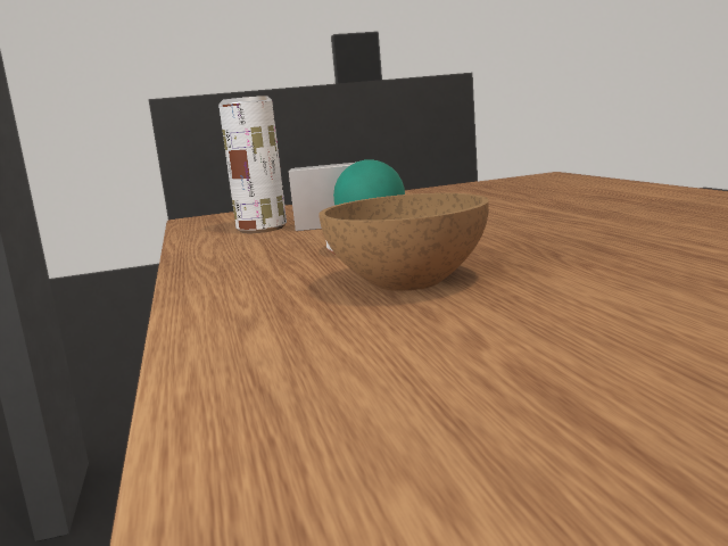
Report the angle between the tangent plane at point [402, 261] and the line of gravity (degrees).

32 deg.

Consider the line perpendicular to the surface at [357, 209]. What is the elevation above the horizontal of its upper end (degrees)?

6 deg.

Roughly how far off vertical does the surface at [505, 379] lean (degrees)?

90 deg.

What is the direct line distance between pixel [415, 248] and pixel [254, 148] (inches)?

12.8 in.

